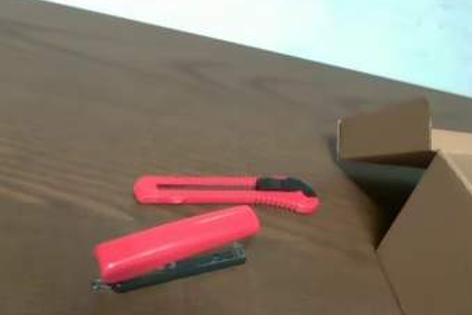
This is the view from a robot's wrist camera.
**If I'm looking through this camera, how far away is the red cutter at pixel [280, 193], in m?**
The camera is 0.361 meters from the red cutter at pixel [280, 193].

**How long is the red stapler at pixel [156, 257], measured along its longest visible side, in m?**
0.099 meters, roughly.

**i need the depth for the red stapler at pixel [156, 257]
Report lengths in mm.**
It's 264 millimeters away.

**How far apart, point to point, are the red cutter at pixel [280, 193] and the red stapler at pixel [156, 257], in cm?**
approx 13.3 centimeters

